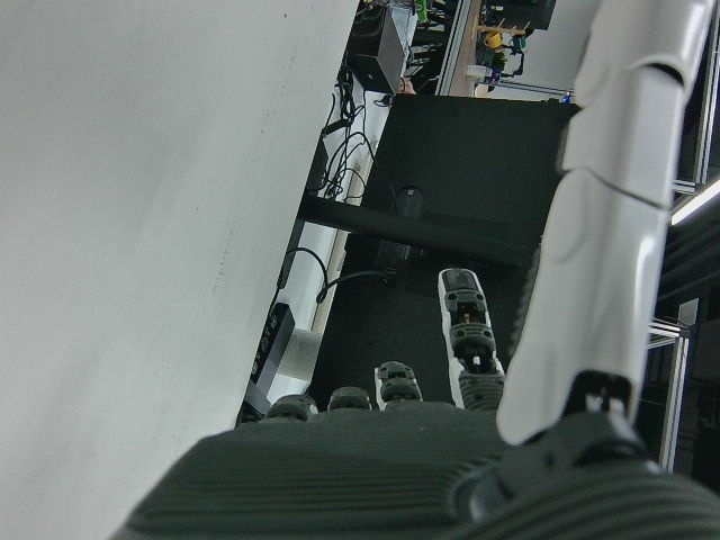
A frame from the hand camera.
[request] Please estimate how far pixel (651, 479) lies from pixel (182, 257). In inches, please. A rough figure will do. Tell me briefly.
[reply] A straight line from pixel (651, 479) to pixel (182, 257) would be 14 inches long.
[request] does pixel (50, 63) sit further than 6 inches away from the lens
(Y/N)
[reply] Y.
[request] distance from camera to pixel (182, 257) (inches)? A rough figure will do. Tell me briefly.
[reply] The distance from the camera to pixel (182, 257) is 15 inches.
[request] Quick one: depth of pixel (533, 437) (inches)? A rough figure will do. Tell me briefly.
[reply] Relative to the camera, pixel (533, 437) sits at a depth of 3 inches.
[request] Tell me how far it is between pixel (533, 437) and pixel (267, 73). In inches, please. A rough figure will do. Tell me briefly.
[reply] Measured in 3D, the distance from pixel (533, 437) to pixel (267, 73) is 16 inches.
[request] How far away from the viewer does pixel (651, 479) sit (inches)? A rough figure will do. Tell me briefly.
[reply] The depth of pixel (651, 479) is 3 inches.
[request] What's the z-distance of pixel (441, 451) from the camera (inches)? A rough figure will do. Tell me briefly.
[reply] From the viewpoint of this photo, pixel (441, 451) is 3 inches away.
